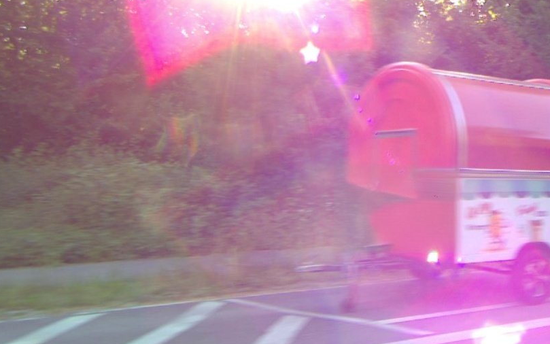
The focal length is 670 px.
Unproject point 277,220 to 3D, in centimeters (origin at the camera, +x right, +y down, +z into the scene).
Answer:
(9, 85, 1243)

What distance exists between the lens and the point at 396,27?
16162 millimetres

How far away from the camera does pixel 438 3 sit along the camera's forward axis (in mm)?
17400

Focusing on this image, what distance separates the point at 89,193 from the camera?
1186 cm

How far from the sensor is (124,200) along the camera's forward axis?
11.9 metres

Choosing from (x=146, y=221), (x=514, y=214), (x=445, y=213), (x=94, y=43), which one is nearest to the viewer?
(x=445, y=213)

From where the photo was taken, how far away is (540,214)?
22.2 feet

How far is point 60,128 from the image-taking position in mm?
22153

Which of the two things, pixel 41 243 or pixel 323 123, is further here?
pixel 323 123

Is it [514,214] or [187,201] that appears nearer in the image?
[514,214]

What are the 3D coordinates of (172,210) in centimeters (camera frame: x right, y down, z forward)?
(-174, 63, 1222)

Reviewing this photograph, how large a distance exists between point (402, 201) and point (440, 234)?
2.41ft

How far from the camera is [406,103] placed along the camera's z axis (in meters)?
6.79

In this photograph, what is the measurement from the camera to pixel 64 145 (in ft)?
71.8

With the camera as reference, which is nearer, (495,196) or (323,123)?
(495,196)

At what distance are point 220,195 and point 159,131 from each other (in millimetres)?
10735

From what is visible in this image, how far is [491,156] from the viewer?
6.39 meters

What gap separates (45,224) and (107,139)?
42.0ft

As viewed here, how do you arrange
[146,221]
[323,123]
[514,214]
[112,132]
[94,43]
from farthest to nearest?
[112,132] > [94,43] > [323,123] > [146,221] > [514,214]

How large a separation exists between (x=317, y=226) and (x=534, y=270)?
6.01 metres

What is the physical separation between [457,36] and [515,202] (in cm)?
1152

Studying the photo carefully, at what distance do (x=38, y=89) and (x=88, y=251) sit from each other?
46.0 ft

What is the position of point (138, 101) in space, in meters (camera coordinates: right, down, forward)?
(-4.71, -2.40, 24.58)
